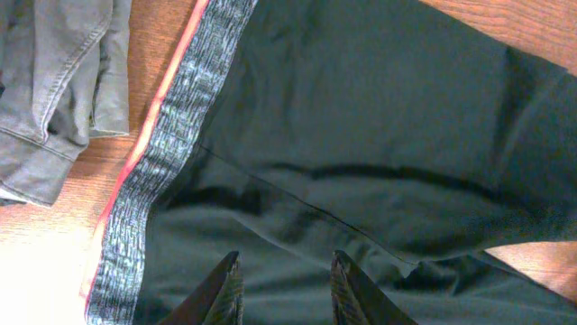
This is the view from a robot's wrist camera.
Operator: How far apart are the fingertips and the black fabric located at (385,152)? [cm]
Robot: The fingertips are 21.1 cm from the black fabric located at (385,152).
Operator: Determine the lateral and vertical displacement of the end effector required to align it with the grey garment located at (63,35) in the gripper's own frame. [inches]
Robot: The in-plane displacement from the gripper axis to the grey garment located at (63,35) amounts to 5.8 in to the left and 2.5 in up.
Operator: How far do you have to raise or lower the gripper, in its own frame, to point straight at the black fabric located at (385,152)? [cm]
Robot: The TCP, moving up or down in the gripper frame to center on the black fabric located at (385,152), needs to go 4.1 cm down.
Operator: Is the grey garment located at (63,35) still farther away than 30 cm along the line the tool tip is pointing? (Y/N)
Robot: N
